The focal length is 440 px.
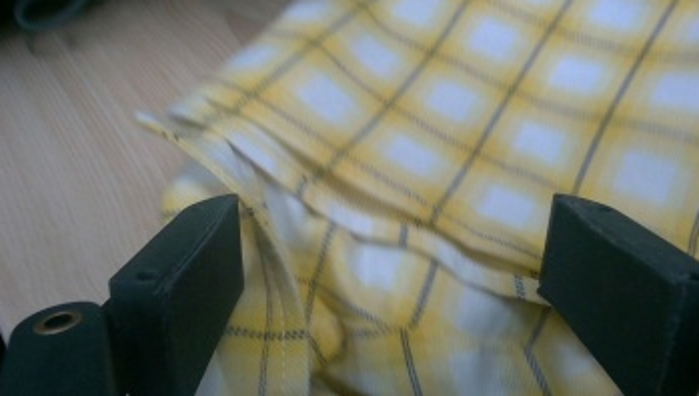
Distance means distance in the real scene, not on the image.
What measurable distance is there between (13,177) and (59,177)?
0.059 feet

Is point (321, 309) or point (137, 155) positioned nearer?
point (321, 309)

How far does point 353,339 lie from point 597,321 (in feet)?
0.19

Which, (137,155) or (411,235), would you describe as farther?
(137,155)

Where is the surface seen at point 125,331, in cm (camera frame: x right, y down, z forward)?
(-3.3, 2.0, 6.5)

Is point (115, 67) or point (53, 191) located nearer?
point (53, 191)

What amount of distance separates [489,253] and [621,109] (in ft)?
0.30

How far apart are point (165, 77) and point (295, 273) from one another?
111 mm

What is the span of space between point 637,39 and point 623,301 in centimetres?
16.6

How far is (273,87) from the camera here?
169 mm

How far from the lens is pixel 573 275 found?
88mm

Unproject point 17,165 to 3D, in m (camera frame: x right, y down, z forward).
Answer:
(-0.127, -0.013, 0.166)

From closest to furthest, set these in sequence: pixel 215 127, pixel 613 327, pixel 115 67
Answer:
pixel 613 327
pixel 215 127
pixel 115 67

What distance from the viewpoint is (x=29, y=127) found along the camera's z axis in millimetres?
175

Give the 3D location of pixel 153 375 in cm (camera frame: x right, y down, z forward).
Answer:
(-3.0, 2.7, 6.6)

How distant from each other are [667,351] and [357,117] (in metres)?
0.13

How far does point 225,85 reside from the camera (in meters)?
0.17

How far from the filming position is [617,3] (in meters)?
0.20

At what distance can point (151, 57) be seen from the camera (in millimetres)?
191

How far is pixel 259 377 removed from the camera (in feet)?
0.33

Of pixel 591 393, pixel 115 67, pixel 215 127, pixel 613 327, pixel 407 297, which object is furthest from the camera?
pixel 115 67

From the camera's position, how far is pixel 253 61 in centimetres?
17.3

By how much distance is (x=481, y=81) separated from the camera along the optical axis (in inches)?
7.11
